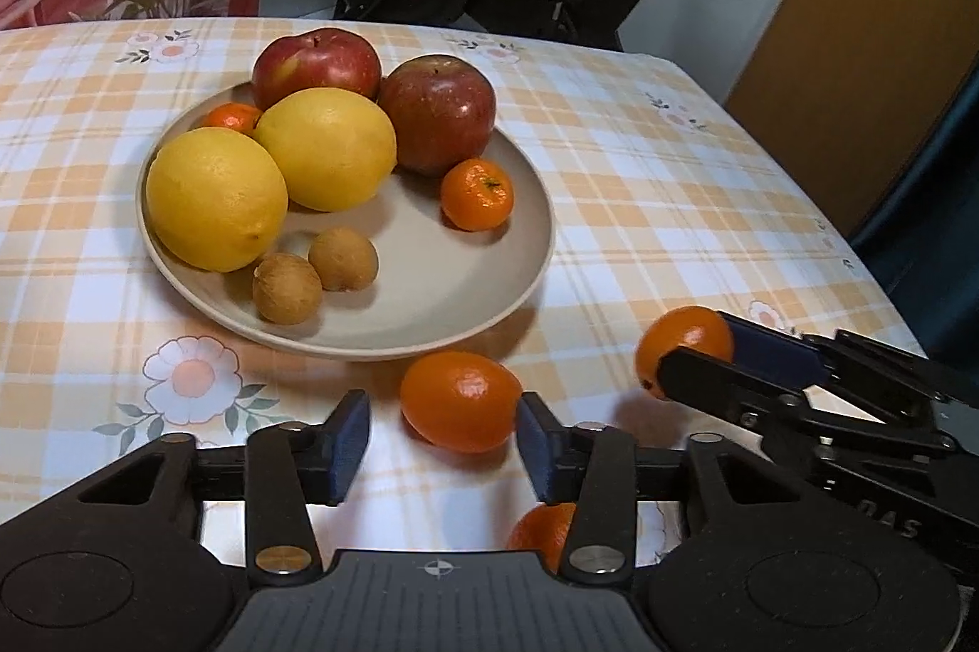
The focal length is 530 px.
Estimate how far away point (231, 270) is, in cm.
20.2
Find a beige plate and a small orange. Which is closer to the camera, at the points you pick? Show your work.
Beige plate: at (444, 285), depth ≈ 24.2 cm
Small orange: at (456, 397), depth ≈ 17.5 cm
Compare the depths: 17.5 < 24.2
Closer to the camera: small orange
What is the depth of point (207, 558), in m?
0.057
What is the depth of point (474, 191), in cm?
25.0
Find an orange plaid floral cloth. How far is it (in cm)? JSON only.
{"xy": [37, 342], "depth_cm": 17.3}
